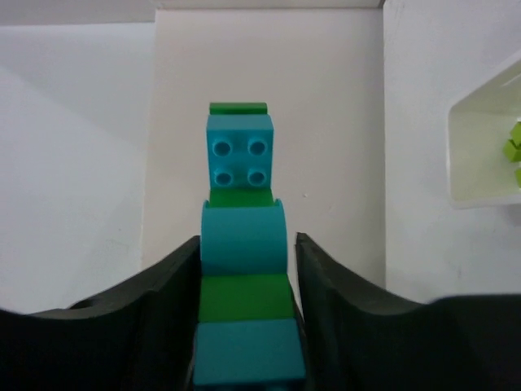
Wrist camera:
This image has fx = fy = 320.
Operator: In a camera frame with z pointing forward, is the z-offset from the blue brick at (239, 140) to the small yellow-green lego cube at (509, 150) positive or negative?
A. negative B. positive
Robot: B
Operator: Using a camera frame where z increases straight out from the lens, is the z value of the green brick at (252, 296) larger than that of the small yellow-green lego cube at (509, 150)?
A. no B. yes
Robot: A
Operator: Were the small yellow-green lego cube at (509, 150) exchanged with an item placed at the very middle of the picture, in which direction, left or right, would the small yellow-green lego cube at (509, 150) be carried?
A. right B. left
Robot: B
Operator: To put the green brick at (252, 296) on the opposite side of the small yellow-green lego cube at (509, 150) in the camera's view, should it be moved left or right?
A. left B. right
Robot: B
